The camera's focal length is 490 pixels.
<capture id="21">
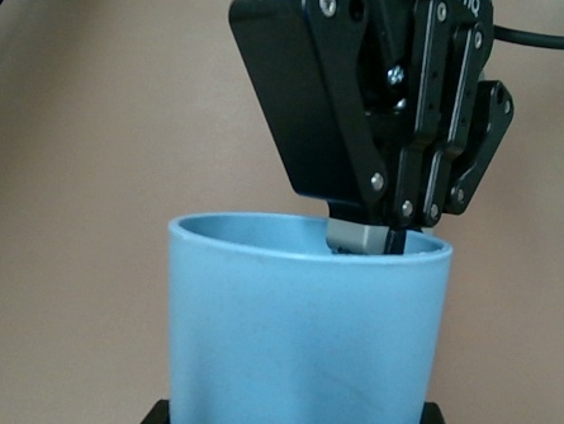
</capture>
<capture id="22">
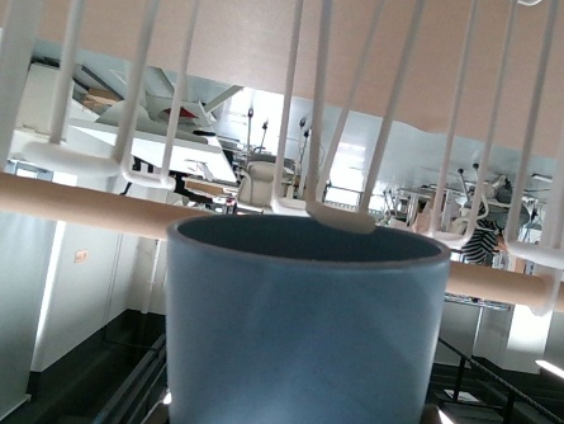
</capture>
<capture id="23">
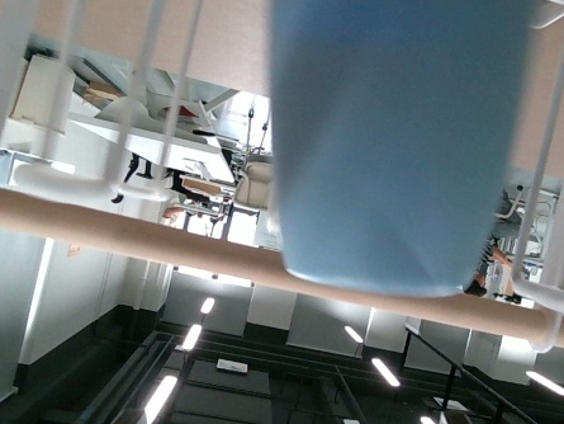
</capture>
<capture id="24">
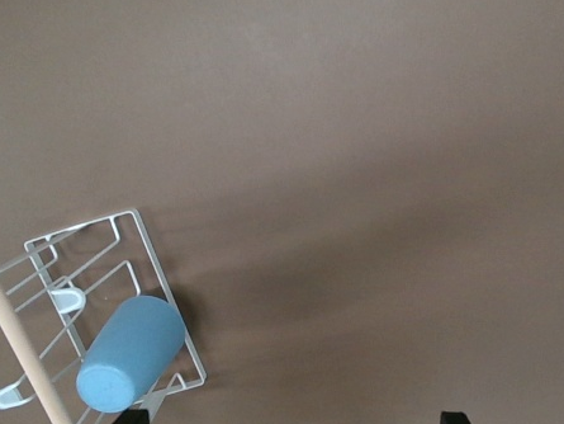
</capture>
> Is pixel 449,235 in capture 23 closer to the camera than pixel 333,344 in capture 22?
no
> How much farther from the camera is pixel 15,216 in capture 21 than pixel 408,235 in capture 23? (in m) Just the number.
0.412
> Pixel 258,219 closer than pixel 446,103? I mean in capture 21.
no
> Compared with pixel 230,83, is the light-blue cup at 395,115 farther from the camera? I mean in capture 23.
no
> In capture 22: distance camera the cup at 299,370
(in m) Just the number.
0.100
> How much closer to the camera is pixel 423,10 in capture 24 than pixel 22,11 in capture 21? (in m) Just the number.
0.225
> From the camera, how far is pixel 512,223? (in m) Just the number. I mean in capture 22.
0.165
